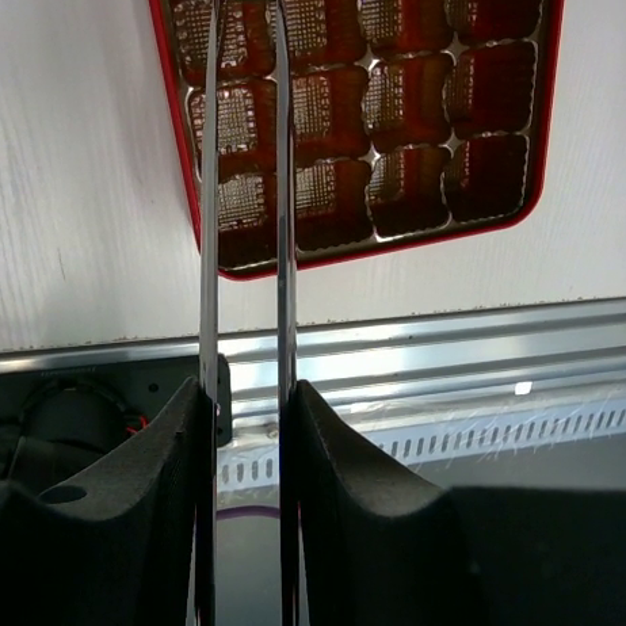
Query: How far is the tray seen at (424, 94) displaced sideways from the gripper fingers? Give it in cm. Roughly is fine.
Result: right 9
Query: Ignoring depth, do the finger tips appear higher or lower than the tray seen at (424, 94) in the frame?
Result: lower
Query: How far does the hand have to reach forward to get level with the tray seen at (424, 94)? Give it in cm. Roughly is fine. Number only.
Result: 19
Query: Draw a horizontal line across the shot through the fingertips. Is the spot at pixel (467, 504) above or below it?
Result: below
